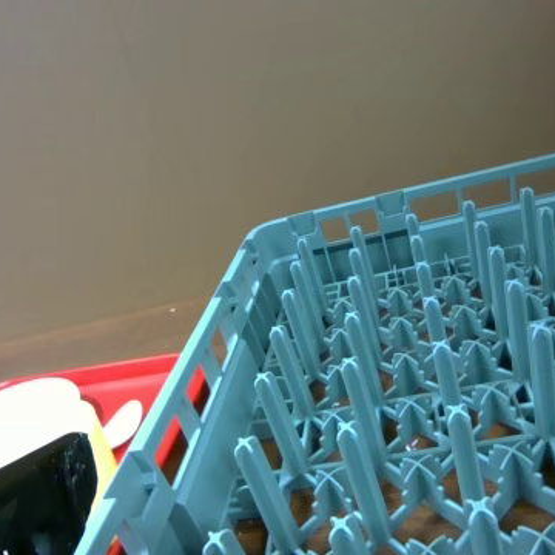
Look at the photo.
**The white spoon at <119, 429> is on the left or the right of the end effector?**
It's left for the white spoon at <119, 429>.

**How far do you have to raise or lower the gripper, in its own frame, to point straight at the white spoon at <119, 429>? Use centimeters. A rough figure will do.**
It's 23 centimeters down.

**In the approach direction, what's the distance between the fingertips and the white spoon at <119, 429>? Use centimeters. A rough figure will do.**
Approximately 26 centimeters.

